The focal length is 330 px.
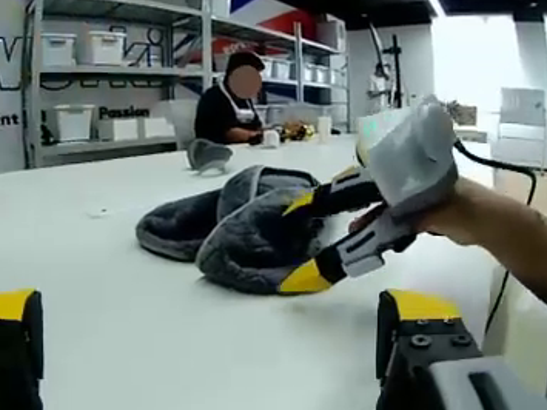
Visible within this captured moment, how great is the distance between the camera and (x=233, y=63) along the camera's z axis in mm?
1695

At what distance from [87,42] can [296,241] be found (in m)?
2.172

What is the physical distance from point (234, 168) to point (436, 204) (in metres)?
0.772

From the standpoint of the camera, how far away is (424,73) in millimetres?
5346

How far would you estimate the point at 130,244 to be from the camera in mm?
421

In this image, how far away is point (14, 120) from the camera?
6.179 feet

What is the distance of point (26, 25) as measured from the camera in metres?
1.710

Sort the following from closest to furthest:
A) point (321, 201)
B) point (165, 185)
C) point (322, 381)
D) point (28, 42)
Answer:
1. point (322, 381)
2. point (321, 201)
3. point (165, 185)
4. point (28, 42)

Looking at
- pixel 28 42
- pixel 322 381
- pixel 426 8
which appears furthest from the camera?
pixel 426 8

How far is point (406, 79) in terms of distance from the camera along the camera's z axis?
18.308 feet

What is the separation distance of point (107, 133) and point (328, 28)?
161.77 inches

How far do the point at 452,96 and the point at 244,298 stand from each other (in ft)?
20.334

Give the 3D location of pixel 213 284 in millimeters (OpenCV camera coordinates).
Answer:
(-62, 87, 341)

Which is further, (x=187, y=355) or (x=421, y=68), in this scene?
(x=421, y=68)

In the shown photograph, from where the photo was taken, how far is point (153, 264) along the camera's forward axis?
372 mm

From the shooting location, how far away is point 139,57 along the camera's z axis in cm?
266.2

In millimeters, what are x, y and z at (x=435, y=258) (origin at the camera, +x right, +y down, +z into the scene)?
(213, 77, 386)

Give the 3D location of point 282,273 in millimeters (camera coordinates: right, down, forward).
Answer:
(11, 73, 342)

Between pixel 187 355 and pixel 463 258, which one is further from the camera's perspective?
pixel 463 258

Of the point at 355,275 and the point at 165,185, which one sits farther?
the point at 165,185

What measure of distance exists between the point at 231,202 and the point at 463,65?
20.451 feet

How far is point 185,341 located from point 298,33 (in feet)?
13.174

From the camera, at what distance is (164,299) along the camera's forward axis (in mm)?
303
